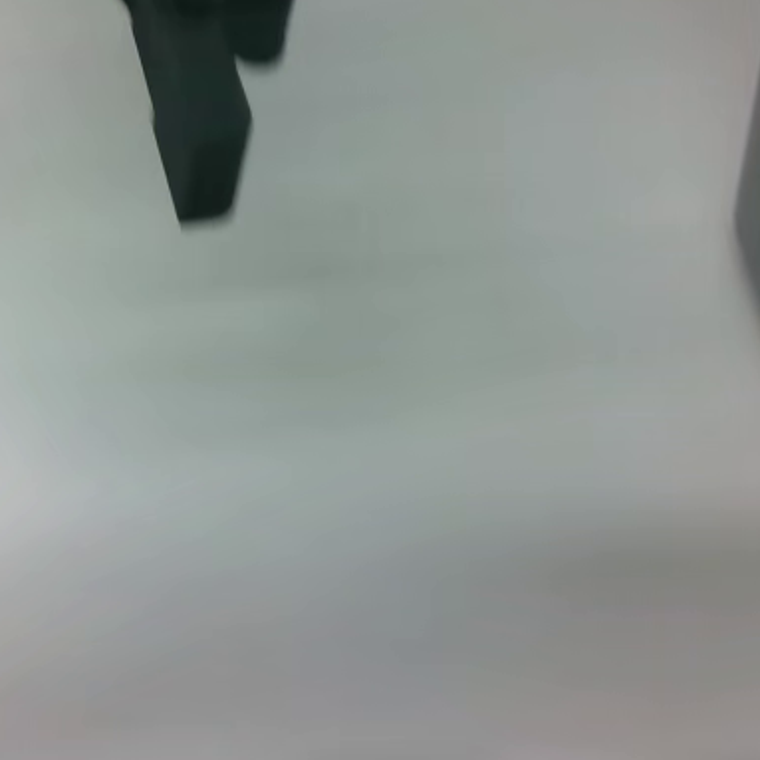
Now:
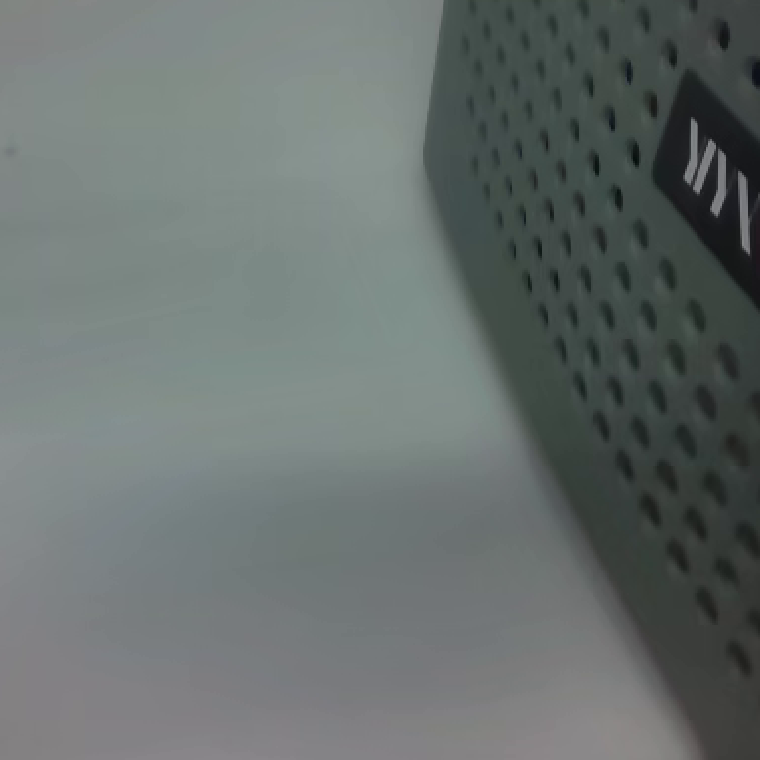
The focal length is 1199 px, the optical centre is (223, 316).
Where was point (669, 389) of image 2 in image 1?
out of view
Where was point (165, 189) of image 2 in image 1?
[491, 244]
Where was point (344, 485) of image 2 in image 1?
[653, 508]
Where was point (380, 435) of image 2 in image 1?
[687, 467]
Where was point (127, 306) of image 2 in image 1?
[458, 345]
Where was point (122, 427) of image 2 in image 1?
[454, 447]
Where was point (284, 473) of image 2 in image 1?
[598, 494]
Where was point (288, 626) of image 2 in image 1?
[601, 622]
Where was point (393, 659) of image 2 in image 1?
[696, 658]
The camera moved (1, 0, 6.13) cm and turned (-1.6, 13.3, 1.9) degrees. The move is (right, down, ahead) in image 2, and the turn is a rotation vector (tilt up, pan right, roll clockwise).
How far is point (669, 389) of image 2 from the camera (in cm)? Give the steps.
Same point in image 1: out of view, so can't triangulate
Depth ≈ 20.6 cm
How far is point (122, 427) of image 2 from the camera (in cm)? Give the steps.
Same point in image 1: (454, 447)
Lens distortion: small
Without the rotation = (454, 447) rotated by (1.6, -13.3, -1.9) degrees = (176, 408)
Shift in x = 176 - 122 = 54 px
Pixels from centre = 176 - 223 = -47 px
Depth = (focal length * move right - pixels from centre * move ahead) / shift = (1199 * 1 - (-47) * 6.13) / 54 = (1199 - (-288.11)) / 54 = 1487.11 / 54 = 27.5 cm
